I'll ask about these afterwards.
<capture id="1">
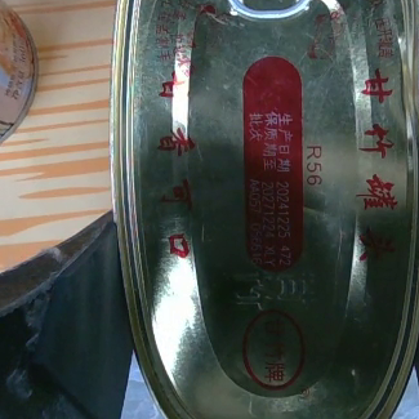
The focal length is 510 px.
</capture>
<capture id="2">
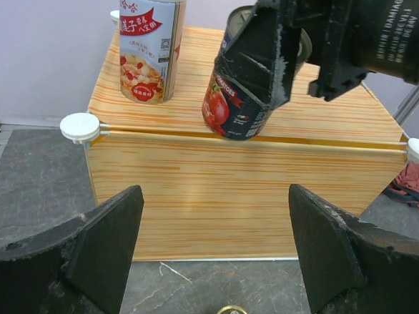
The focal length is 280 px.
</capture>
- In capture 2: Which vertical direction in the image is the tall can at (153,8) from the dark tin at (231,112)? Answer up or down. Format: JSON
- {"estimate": "up"}
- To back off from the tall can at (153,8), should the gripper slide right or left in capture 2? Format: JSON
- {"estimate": "right"}
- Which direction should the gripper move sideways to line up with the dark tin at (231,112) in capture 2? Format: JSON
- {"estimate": "right"}
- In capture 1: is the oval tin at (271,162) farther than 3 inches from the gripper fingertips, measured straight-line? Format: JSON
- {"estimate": false}
